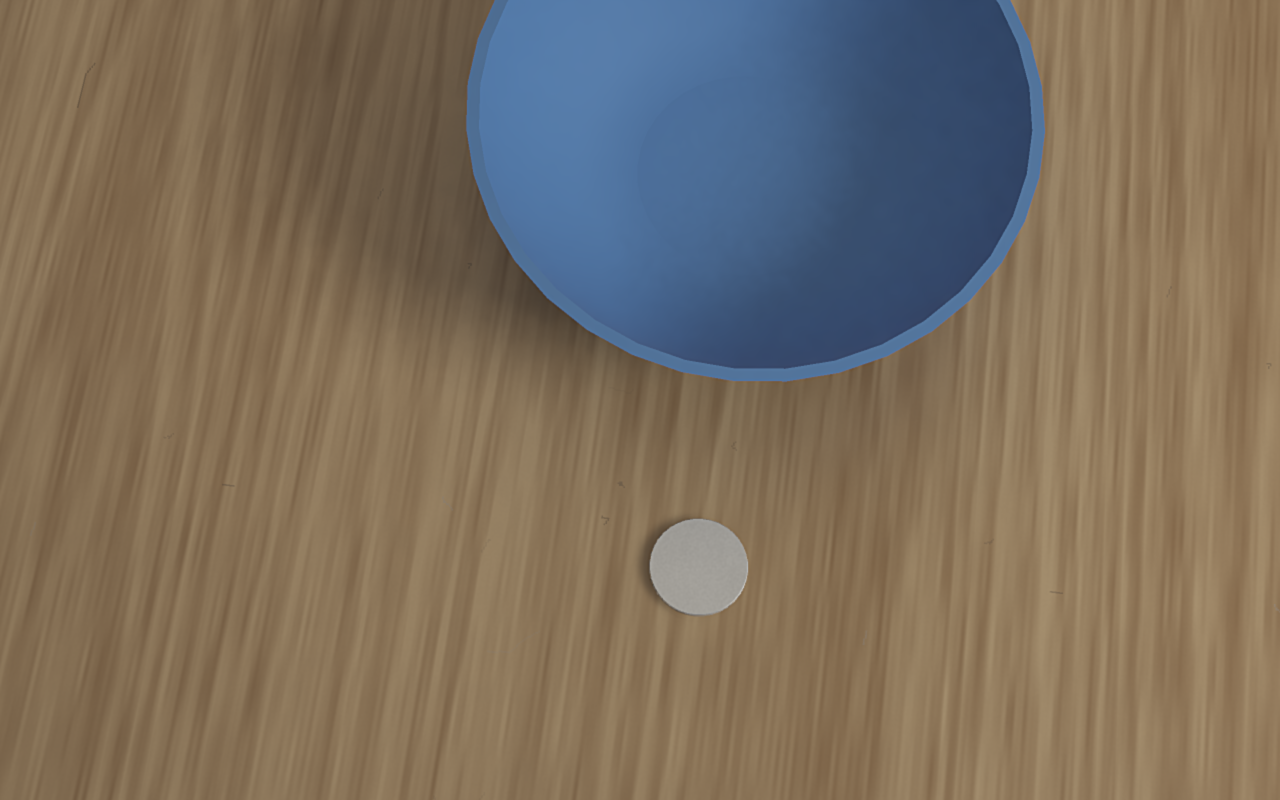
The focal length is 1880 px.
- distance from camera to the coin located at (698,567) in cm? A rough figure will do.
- 45 centimeters
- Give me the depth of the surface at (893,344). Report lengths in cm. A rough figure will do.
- 43 centimeters
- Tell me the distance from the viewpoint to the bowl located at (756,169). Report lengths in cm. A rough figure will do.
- 48 centimeters
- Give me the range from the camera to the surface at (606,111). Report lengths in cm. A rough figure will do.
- 48 centimeters
